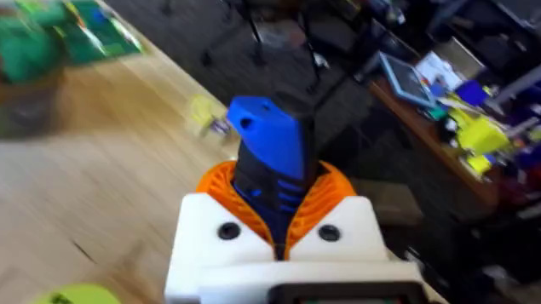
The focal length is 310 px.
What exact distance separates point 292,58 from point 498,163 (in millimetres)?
1748

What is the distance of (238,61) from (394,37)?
1.437 meters

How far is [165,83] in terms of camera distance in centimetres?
52.8

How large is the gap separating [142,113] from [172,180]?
0.394ft

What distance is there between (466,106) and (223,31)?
1.735m

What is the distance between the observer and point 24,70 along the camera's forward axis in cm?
31.6

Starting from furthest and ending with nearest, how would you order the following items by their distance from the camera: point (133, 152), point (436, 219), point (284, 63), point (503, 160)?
point (284, 63) → point (436, 219) → point (503, 160) → point (133, 152)

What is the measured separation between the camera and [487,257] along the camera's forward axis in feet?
6.735

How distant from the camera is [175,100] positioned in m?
0.516

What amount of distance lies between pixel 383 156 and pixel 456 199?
837 millimetres

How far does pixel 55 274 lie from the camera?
0.977ft

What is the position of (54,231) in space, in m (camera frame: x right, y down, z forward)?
(-0.218, 0.080, 0.319)

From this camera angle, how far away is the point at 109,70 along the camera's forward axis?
488 millimetres

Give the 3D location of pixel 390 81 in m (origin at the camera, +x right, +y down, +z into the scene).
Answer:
(0.510, -0.301, 1.311)

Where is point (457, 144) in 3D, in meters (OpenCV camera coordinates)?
(0.789, -0.033, 1.305)

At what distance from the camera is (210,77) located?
2.023 m

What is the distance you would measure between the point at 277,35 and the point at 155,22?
985 mm

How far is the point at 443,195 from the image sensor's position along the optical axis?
2.486 meters

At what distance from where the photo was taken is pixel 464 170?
1232 mm

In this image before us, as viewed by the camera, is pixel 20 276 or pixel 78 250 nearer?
pixel 20 276

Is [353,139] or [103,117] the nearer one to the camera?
[103,117]

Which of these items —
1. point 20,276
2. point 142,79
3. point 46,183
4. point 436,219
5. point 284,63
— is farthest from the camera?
point 284,63

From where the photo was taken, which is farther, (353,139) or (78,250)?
(353,139)
